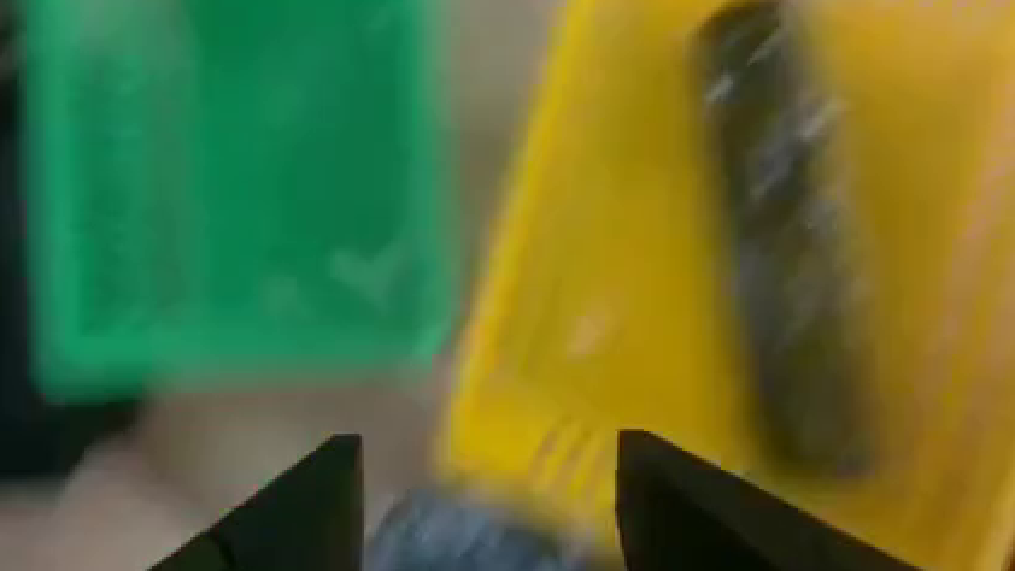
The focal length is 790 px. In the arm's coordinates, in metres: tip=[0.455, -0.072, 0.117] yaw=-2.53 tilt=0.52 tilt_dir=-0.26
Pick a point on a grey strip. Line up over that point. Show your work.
Grey strip: at (794, 230)
Where the gripper would land: (609, 407)
Gap right in the picture ~ 0.047 m
Gap up in the picture ~ 0.046 m
Picture right, in the arm's axes = (cos(yaw), sin(yaw)) = (cos(-2.53), sin(-2.53)) = (-0.819, -0.574)
Picture up, in the arm's axes = (-sin(yaw), cos(yaw)) = (0.574, -0.819)
Move = gap right * picture right + gap up * picture up = 0.047 * (-0.819, -0.574) + 0.046 * (0.574, -0.819) = (-0.012, -0.065) m
Goal = tip + move = (0.455, -0.072) + (-0.012, -0.065) = (0.443, -0.137) m
Length of the move = sqrt((-0.012)**2 + (-0.065)**2) = 0.066 m
Already lined up (within 0.02 m)? 0.066 >= 0.02, so no
